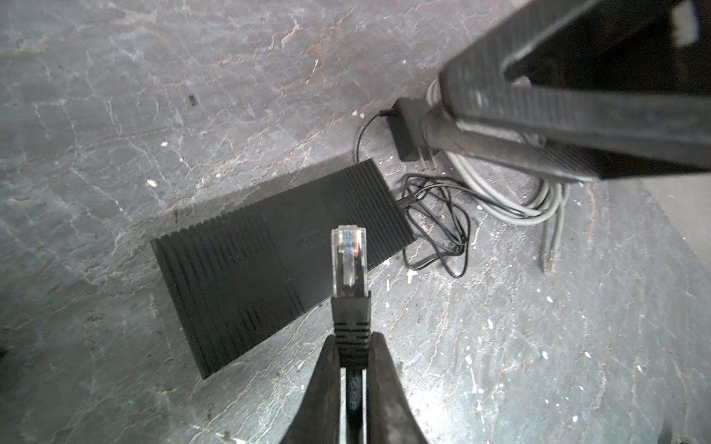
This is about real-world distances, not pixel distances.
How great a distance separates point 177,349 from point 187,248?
2.04 inches

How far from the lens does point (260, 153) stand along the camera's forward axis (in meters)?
0.185

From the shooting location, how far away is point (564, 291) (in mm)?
255

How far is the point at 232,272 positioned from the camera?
0.127 m

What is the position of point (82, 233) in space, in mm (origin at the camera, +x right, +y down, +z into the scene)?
(-144, 12, 132)

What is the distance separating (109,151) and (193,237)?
83mm

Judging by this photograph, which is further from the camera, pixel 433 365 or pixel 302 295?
pixel 433 365

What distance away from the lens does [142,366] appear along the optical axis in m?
0.123

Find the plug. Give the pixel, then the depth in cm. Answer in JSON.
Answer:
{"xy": [348, 261], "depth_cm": 8.3}

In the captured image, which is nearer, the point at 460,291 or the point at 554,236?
the point at 460,291

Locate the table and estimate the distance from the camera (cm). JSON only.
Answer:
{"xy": [96, 154], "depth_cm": 14.6}

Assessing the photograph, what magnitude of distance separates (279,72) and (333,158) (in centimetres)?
8.7

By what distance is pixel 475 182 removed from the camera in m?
0.236

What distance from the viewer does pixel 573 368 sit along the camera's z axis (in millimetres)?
224

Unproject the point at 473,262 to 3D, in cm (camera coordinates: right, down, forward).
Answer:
(10.8, 4.4, 22.4)

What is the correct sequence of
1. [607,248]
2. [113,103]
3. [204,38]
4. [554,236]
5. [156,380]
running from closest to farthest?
1. [156,380]
2. [113,103]
3. [204,38]
4. [554,236]
5. [607,248]

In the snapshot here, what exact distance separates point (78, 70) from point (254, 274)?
6.72 inches

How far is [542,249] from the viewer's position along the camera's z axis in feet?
0.871

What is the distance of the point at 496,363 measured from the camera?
196 mm
